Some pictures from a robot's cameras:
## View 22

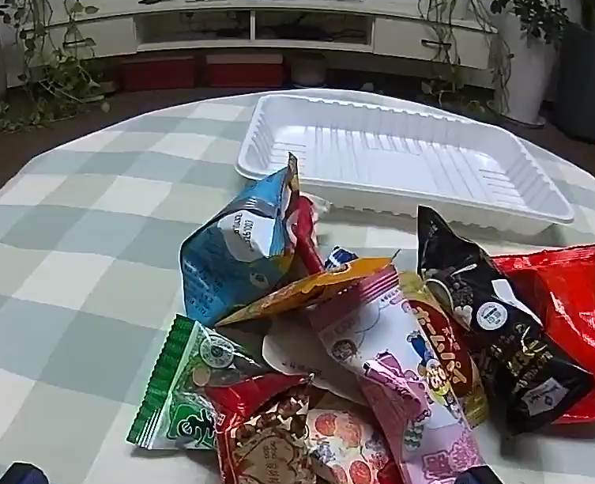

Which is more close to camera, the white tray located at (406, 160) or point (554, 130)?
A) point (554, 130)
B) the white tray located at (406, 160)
B)
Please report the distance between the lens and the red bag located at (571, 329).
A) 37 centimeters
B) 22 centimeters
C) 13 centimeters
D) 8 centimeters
B)
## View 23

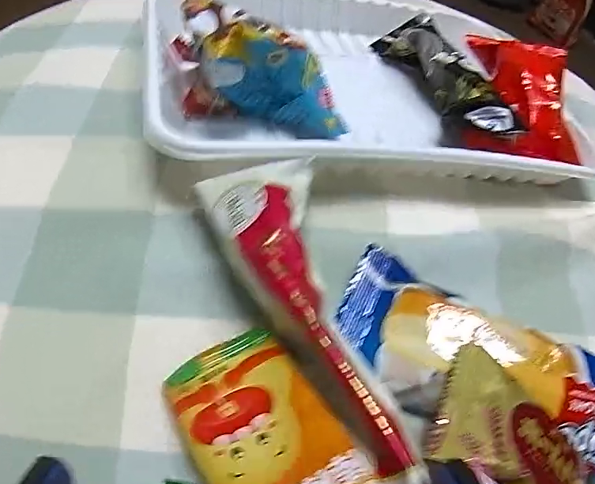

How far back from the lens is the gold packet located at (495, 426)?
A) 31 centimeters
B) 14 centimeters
B)
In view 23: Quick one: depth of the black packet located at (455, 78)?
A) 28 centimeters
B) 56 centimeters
A)
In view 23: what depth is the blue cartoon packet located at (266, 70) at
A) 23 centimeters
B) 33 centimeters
A)
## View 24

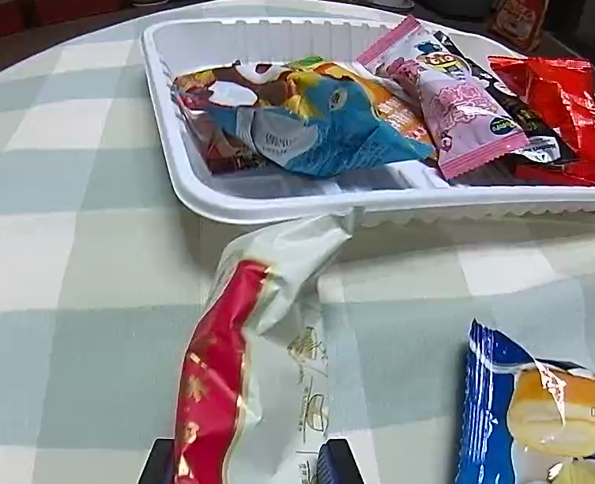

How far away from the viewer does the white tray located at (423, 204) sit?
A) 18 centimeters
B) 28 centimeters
A)
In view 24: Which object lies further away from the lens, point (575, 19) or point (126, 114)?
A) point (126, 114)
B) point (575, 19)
B)
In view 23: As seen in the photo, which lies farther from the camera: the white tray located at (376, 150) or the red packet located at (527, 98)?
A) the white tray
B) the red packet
B)
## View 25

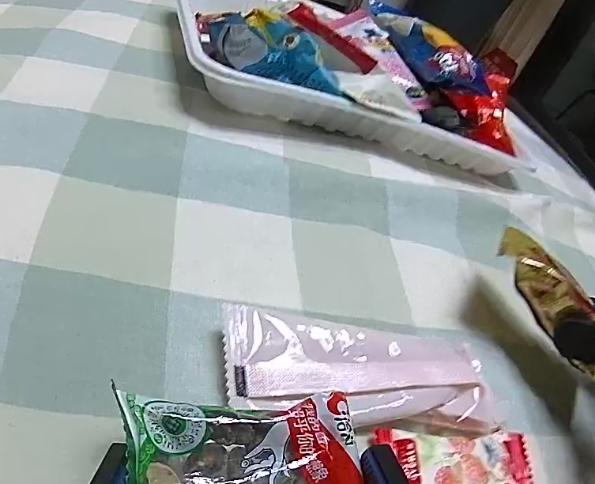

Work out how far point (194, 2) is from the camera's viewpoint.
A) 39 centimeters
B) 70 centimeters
A)
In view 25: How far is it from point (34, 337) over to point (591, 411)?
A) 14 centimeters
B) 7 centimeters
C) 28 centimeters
C)
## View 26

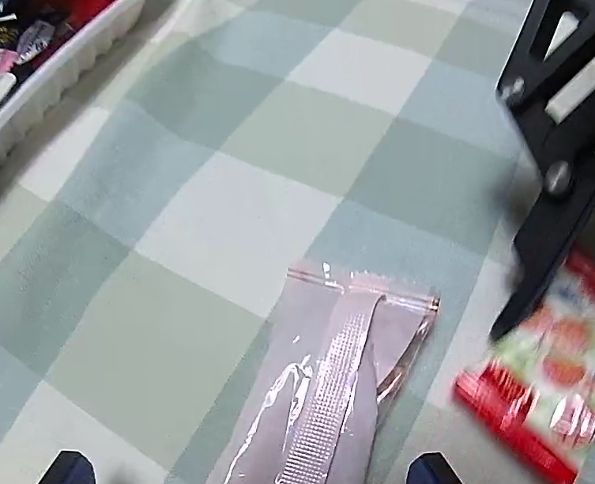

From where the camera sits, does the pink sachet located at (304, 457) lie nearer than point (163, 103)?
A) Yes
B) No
A)
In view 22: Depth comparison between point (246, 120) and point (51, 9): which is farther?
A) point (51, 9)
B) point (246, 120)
A)
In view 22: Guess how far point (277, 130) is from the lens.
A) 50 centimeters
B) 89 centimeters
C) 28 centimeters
A)
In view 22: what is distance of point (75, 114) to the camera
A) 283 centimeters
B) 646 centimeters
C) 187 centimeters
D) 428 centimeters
C)
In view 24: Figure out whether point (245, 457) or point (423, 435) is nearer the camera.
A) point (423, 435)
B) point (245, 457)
B)
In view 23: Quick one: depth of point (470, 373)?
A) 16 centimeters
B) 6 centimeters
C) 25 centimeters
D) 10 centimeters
A)
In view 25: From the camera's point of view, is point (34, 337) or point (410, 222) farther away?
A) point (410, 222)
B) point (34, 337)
A)
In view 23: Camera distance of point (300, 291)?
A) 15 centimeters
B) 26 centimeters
A)
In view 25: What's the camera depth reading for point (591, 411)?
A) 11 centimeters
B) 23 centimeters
B)
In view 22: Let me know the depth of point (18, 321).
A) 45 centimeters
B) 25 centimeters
B)
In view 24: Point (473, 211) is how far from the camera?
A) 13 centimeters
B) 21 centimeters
B)
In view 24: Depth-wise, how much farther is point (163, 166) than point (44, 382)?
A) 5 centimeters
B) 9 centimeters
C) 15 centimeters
B)
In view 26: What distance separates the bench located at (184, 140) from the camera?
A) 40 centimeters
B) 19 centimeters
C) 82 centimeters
B)
